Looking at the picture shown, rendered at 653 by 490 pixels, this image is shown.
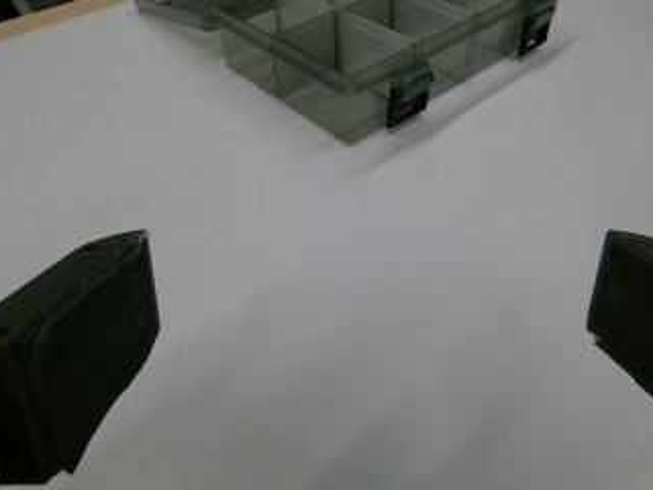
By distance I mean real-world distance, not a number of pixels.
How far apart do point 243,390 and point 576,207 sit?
0.541 feet

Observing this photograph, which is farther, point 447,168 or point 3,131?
point 3,131

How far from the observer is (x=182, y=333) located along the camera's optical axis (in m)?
0.17

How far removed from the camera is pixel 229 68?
0.30m

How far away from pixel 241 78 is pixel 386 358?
8.48 inches

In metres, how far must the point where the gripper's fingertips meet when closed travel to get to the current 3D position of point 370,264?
0.07

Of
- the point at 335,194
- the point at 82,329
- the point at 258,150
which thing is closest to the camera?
the point at 82,329

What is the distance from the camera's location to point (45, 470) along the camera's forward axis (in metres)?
0.06

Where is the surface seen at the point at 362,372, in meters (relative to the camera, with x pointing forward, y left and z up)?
(0.155, -0.013, -0.045)

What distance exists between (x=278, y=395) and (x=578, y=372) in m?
0.10

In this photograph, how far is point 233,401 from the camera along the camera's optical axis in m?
0.15

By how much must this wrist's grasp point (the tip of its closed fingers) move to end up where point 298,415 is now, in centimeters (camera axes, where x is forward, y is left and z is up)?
(3.5, 2.3, -5.4)

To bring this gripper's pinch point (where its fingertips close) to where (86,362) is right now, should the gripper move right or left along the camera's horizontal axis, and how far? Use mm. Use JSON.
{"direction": "left", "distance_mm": 52}

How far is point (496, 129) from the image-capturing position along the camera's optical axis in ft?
0.79

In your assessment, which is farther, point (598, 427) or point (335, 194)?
point (335, 194)

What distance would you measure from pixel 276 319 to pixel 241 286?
0.072 ft

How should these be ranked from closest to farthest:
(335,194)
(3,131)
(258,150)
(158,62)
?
1. (335,194)
2. (258,150)
3. (3,131)
4. (158,62)

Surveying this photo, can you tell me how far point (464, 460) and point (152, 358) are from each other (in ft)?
0.37

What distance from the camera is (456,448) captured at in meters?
0.14

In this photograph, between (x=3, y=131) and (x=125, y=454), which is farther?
(x=3, y=131)

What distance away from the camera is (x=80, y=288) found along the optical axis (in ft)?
0.23

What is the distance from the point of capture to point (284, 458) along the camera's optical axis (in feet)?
0.45

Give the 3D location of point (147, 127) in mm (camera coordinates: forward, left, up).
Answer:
(262, 104, 69)

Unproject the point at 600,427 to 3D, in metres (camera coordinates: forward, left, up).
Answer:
(0.136, -0.087, -0.058)

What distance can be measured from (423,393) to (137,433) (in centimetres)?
9.5

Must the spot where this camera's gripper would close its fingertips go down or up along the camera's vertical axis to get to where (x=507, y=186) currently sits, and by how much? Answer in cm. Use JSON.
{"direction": "up", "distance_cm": 3.0}

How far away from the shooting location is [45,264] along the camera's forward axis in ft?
0.64
